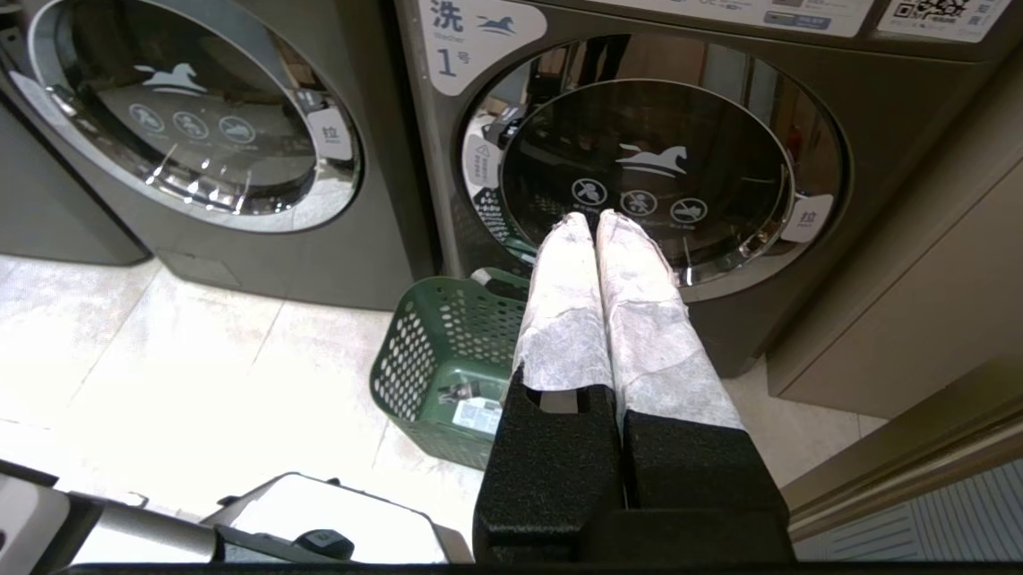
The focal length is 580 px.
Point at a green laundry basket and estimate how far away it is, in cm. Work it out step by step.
Location: (435, 360)
Edge pixels: (420, 449), (467, 278)
Size in pixels = √((467 - 420)² + (449 - 278)²) = 177 px
Actual size ≈ 32.4 cm
Depth = focal length × actual size / size in pixels = 580 × 32.4 / 177 = 106.2 cm
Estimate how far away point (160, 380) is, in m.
1.217
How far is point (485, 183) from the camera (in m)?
0.859
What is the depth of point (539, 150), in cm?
78.9
